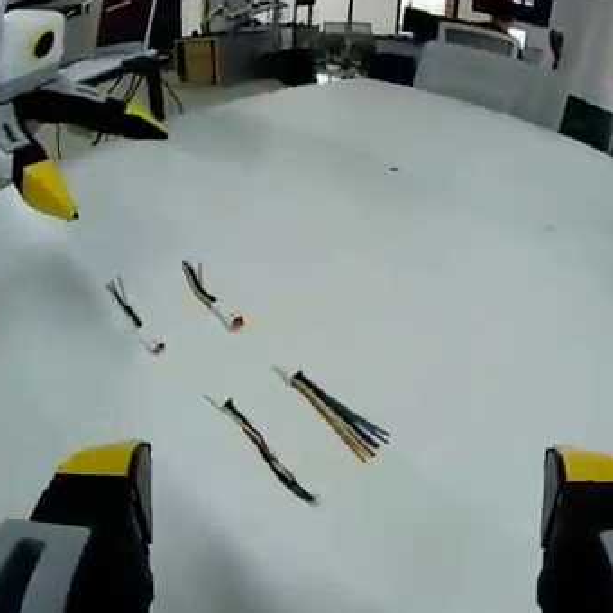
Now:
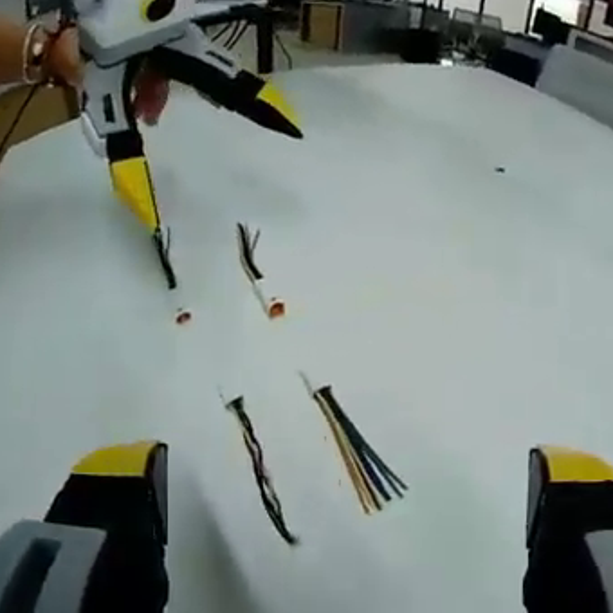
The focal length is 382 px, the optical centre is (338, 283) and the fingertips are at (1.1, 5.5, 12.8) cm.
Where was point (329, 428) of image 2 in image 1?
[311, 404]
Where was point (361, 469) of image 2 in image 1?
[349, 429]
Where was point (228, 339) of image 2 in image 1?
[201, 357]
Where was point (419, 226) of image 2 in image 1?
[337, 231]
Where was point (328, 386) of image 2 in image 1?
[300, 371]
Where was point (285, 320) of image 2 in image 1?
[247, 329]
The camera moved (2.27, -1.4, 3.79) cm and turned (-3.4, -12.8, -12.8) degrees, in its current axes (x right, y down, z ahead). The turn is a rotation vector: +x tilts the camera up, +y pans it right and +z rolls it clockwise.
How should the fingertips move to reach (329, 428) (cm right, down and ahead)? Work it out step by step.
Same point in image 1: (311, 404)
Lens distortion: small
With the camera's turn undone = (311, 404) rotated by (3.4, 12.8, 12.8) degrees = (372, 380)
Disparity in y = 380 - 428 = -48 px
Pixels from centre = 380 - 283 = 97 px
Depth = (focal length * move down - pixels from centre * move ahead) / disparity = (382 * (-1.4) - 97 * 3.79) / (-48) = (-534.8 - 367.63) / (-48) = -902.43 / (-48) = 18.8 cm
Right of the camera ≈ -0.5 cm
Down from the camera ≈ 7.5 cm
Offset = (right, down, depth) - fingertips = (-0.5, 7.5, 18.8) - (1.1, 5.5, 12.8) = (-1.6, 2.0, 6.0) cm
Would the fingertips close on that exact spot? no
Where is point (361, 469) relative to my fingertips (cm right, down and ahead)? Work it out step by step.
Same point in image 1: (349, 429)
Lens distortion: too large to triangulate
Depth by eye ≈ 16.3 cm
Right of the camera ≈ 1.1 cm
Down from the camera ≈ 8.7 cm
Offset = (right, down, depth) - fingertips = (1.1, 8.7, 16.3) - (1.1, 5.5, 12.8) = (0.0, 3.2, 3.5) cm
Would the fingertips close on that exact spot? no
